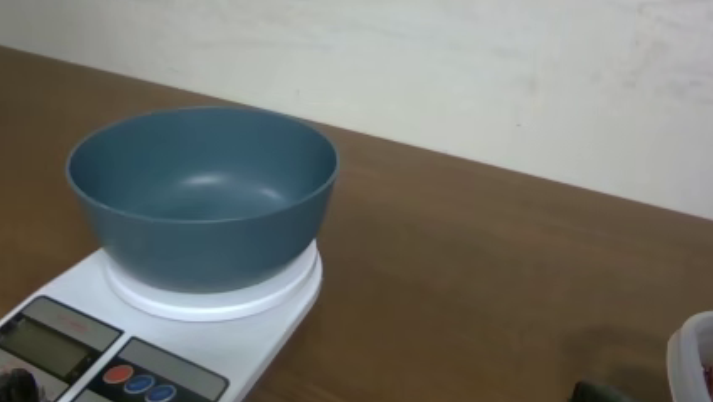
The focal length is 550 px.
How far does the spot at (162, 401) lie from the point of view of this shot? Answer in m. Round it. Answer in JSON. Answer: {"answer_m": 0.27}
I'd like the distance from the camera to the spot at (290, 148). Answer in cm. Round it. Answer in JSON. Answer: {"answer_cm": 40}
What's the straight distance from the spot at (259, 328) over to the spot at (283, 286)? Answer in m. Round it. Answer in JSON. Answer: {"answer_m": 0.03}
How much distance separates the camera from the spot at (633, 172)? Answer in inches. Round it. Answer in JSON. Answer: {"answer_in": 23}
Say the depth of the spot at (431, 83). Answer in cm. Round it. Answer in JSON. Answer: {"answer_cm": 62}
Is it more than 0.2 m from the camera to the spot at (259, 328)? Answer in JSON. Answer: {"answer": true}
